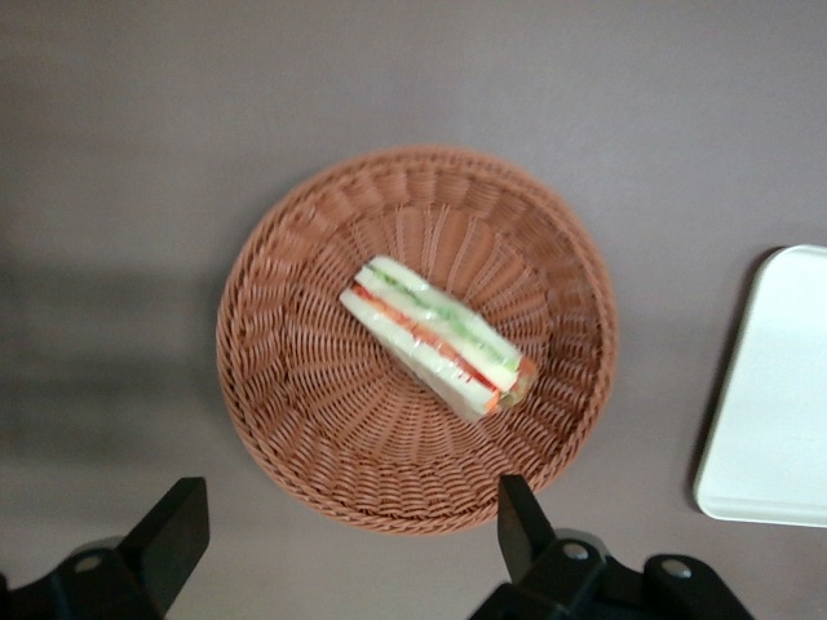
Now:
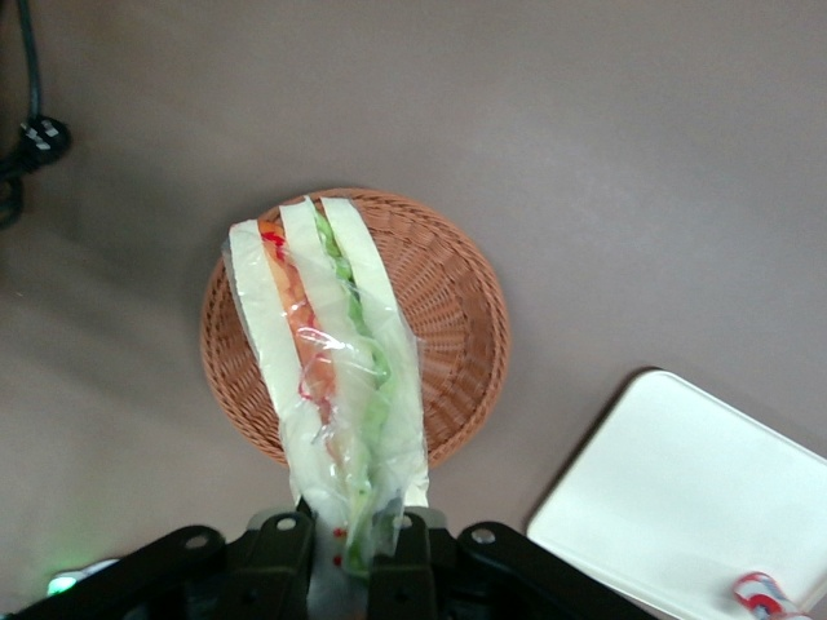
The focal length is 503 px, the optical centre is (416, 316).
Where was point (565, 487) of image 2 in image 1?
[721, 429]
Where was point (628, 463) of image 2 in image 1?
[785, 372]
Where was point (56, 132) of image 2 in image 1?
out of view
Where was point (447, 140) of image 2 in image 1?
[437, 64]
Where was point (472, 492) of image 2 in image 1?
[614, 477]
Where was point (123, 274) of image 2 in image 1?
[111, 378]
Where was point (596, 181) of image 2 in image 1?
[632, 47]
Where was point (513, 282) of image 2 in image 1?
[576, 208]
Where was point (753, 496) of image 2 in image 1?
out of view
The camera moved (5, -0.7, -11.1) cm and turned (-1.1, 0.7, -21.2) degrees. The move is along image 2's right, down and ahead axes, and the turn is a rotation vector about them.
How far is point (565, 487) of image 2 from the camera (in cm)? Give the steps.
Same point in image 1: (721, 429)
Lens distortion: small
Corrected for the turn = (721, 429) rotated by (1.1, -0.7, 21.2) degrees = (652, 518)
Parallax in x = 652 - 565 = 87 px
Pixels from centre = 652 - 416 = 236 px
Depth = (focal length * move right - pixels from centre * move ahead) / parallax = (503 * 5 - 236 * (-11.1)) / 87 = (2515 - (-2619.6)) / 87 = 5134.6 / 87 = 59.0 cm
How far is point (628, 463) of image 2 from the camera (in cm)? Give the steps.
Same point in image 1: (785, 372)
Lens distortion: small
Corrected for the turn = (785, 372) rotated by (1.1, -0.7, 21.2) degrees = (731, 489)
Parallax in x = 731 - 628 = 103 px
Pixels from centre = 731 - 416 = 315 px
Depth = (focal length * move right - pixels from centre * move ahead) / parallax = (503 * 5 - 315 * (-11.1)) / 103 = (2515 - (-3496.5)) / 103 = 6011.5 / 103 = 58.4 cm
